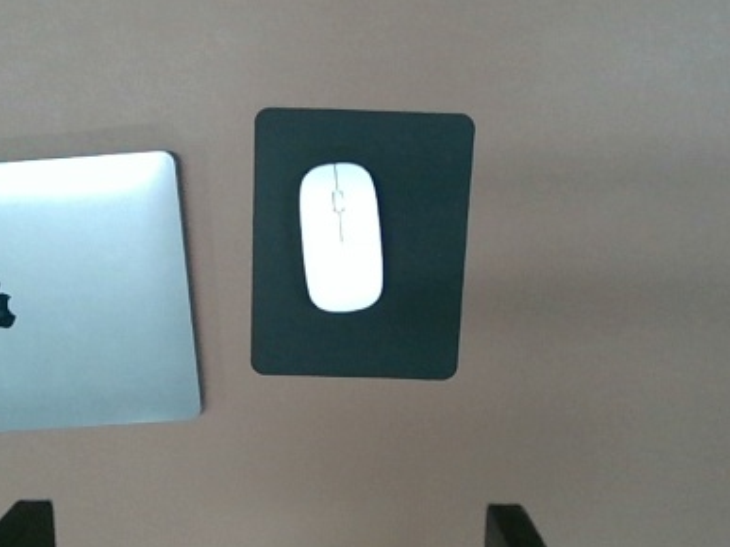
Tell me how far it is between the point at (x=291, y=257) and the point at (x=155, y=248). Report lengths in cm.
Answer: about 10 centimetres
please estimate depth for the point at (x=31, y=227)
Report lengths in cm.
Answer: about 53 centimetres
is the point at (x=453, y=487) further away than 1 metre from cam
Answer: no
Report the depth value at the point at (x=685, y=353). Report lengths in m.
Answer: about 0.61 metres
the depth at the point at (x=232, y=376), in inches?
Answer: about 23 inches
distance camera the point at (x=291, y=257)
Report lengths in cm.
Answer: about 56 centimetres
